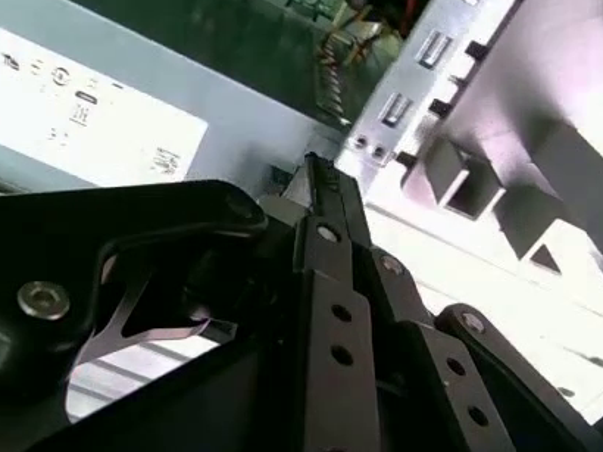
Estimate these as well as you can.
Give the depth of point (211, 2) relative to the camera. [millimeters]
Roughly 273 mm
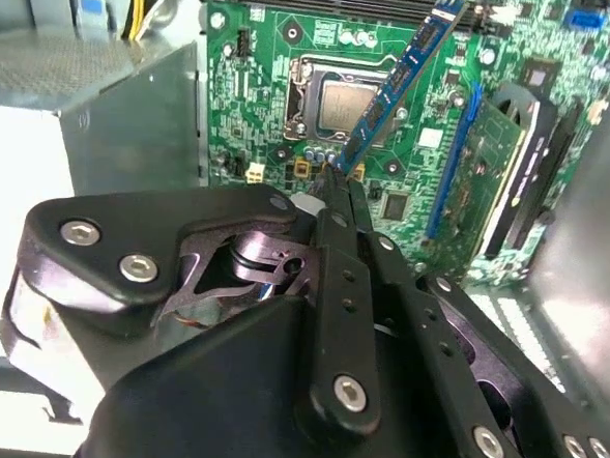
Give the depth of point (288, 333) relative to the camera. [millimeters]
Roughly 81 mm
